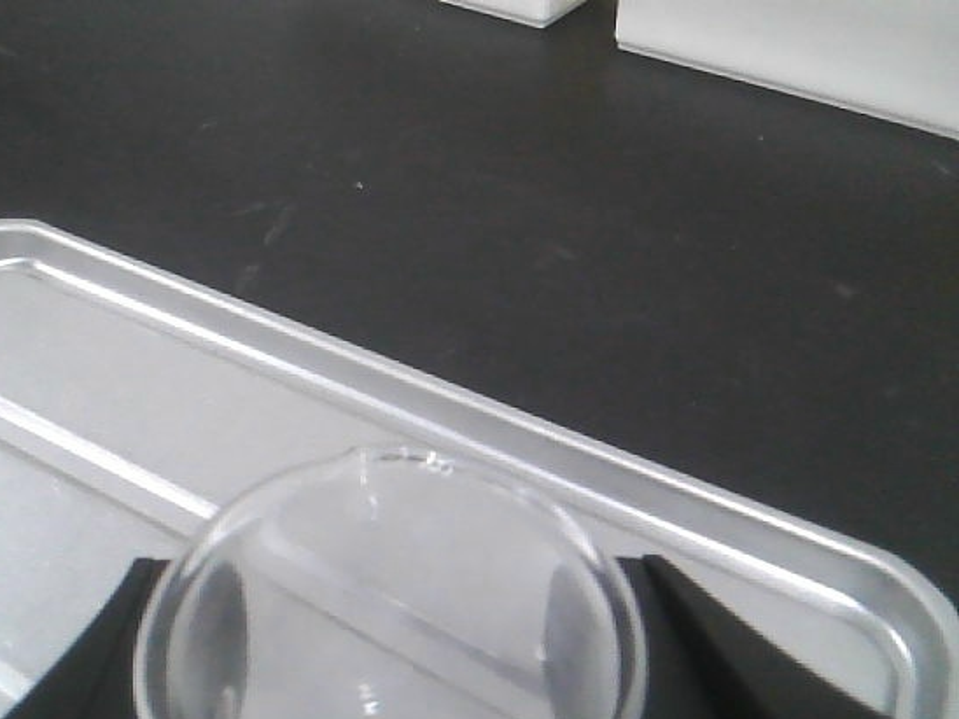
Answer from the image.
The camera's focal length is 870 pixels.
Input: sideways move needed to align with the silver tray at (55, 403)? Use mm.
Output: left 78 millimeters
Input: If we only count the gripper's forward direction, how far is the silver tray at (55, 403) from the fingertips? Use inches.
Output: roughly 3.4 inches
